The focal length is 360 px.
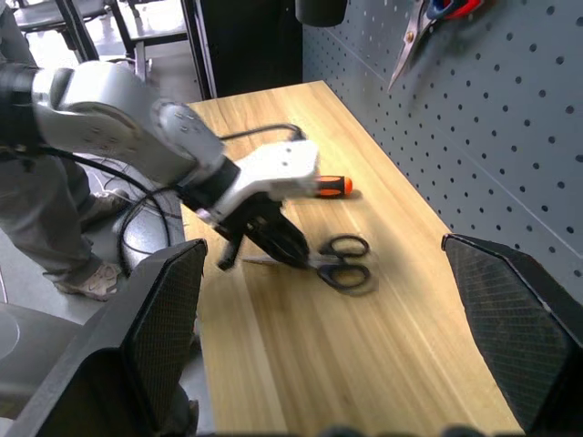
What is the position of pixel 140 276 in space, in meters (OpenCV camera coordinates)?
(-0.032, 0.013, 0.079)

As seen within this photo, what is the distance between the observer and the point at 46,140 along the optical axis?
0.834 feet

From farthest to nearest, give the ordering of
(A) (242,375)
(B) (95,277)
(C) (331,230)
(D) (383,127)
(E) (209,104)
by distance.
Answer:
(B) (95,277) > (E) (209,104) > (D) (383,127) > (C) (331,230) > (A) (242,375)

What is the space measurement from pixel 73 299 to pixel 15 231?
12.03 inches

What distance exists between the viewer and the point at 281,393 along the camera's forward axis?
11.53 inches

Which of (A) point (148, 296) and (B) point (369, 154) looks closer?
(A) point (148, 296)

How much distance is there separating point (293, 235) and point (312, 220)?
8.5cm

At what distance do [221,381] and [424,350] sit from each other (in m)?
0.176

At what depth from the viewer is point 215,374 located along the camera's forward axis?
30.6cm

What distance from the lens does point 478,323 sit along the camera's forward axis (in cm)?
8.8

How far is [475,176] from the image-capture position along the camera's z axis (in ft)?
1.137

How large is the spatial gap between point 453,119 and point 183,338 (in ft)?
1.147

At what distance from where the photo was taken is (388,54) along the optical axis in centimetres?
43.5

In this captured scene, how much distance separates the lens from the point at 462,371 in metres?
0.298

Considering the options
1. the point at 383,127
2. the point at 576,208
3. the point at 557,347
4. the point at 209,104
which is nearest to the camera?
the point at 557,347

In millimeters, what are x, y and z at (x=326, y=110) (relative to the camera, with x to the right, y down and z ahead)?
(66, -179, 595)

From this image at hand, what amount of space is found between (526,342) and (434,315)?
286 millimetres

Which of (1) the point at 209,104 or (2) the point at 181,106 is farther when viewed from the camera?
(1) the point at 209,104

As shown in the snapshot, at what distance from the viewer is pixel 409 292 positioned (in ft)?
1.151

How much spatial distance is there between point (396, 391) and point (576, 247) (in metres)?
0.174

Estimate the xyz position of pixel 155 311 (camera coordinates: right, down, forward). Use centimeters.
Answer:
(-2.6, 1.9, 7.2)

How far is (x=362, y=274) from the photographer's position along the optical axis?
367 mm

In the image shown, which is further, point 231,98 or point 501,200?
point 231,98
